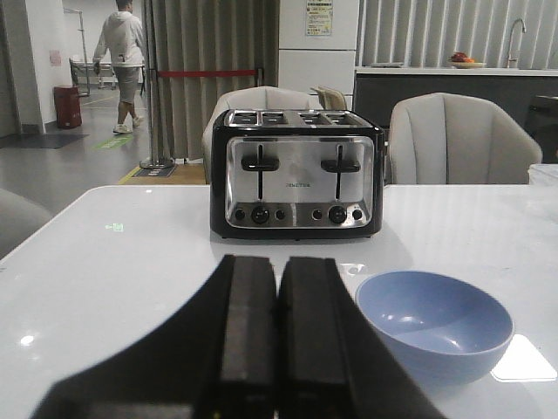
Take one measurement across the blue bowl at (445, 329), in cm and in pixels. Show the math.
True span ≈ 13.3 cm
Opposite edges: (388, 272), (487, 372)
Apparent span = sqrt((487 - 388)^2 + (372 - 272)^2) = 141 px
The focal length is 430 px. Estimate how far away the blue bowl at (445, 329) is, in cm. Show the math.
Depth = focal length * true span / apparent span = 430 * 13.3 / 141 = 40.6 cm
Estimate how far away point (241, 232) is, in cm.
63.1
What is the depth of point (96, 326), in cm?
44.4
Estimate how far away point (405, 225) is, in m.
0.726
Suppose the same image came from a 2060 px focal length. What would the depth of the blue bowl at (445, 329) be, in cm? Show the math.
Depth = focal length * true span / apparent span = 2060 * 13.3 / 141 = 194.3 cm
